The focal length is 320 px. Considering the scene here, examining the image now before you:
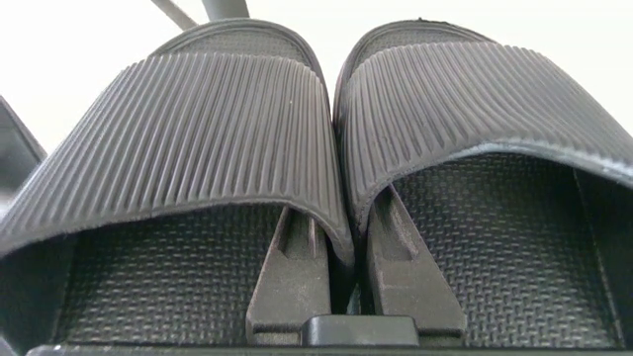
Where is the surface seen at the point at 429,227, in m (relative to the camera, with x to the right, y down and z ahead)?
(0.037, 0.017, 0.105)

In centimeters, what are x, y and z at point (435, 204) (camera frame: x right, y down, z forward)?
(4.1, 0.9, 10.9)

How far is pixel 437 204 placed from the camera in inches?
4.29

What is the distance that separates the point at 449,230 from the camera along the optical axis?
10.4 centimetres

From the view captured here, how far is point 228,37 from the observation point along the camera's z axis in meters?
0.132

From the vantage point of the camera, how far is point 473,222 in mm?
106

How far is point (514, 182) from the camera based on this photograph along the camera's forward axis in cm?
11.0

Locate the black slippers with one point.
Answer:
(227, 129)

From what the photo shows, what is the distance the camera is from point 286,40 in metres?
0.136

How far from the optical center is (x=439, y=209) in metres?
0.108

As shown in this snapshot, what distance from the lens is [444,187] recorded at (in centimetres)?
11.0
